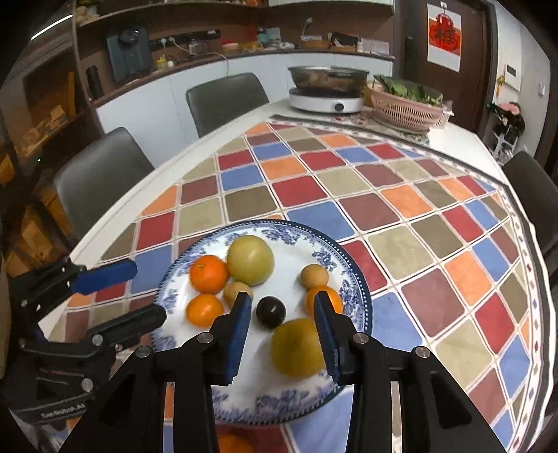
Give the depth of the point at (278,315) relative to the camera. approx. 17.5 centimetres
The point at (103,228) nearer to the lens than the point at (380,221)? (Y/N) N
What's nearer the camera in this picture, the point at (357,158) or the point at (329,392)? the point at (329,392)
